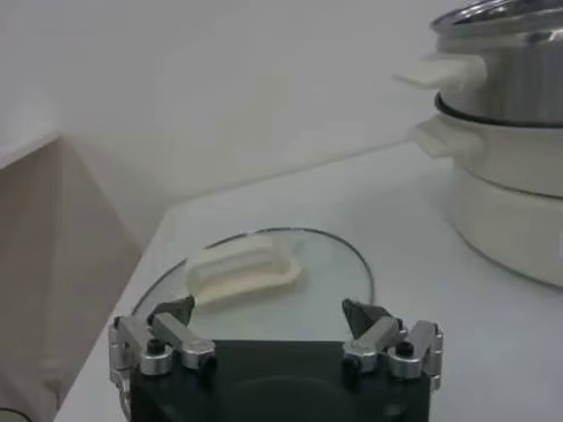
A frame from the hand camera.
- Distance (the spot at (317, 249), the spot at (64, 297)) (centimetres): 72.3
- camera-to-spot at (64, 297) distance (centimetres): 88.2
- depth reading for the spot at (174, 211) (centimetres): 71.2
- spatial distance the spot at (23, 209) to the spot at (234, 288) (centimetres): 64.5
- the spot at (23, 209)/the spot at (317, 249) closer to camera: spot at (317, 249)
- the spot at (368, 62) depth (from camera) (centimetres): 65.5
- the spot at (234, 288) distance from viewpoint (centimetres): 40.0
